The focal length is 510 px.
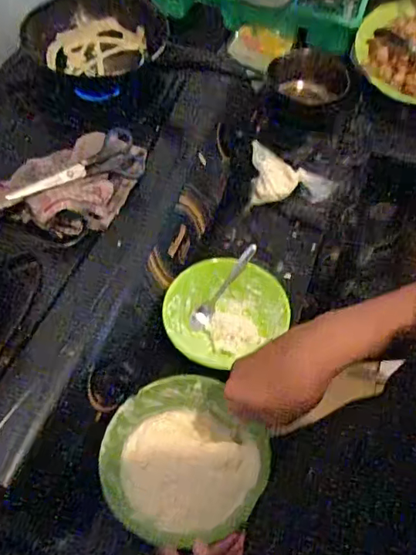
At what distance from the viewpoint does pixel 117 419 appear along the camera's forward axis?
0.54m

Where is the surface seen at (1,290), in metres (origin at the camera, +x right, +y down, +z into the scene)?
(-0.223, 0.015, 0.560)

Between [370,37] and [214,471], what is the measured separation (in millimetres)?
826

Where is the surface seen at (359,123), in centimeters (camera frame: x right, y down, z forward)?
(26.2, -26.6, 89.6)

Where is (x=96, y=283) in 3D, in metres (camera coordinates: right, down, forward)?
(-0.130, 0.008, 0.602)

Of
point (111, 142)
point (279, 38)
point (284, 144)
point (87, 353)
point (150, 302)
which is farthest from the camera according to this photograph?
point (279, 38)

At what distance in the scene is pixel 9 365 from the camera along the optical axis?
0.53 m

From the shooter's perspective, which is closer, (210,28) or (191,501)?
(191,501)

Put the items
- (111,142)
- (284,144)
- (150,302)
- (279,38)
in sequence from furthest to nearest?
(279,38)
(284,144)
(111,142)
(150,302)

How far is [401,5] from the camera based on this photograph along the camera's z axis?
38.34 inches

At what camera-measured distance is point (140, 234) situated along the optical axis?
0.66 meters

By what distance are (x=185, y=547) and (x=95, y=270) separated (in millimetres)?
318

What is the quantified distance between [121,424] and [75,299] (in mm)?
151

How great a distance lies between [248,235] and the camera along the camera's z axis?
77.9cm

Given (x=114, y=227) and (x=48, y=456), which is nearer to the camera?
(x=48, y=456)

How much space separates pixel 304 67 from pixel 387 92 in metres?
0.15

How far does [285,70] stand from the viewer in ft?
3.04

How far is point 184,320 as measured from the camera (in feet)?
2.12

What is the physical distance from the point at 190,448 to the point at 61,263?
256 millimetres

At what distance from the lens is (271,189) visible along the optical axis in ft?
2.61

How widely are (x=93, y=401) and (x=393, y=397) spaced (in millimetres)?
308

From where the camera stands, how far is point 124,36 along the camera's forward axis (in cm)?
80.8

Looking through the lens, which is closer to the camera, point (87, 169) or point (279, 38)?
point (87, 169)
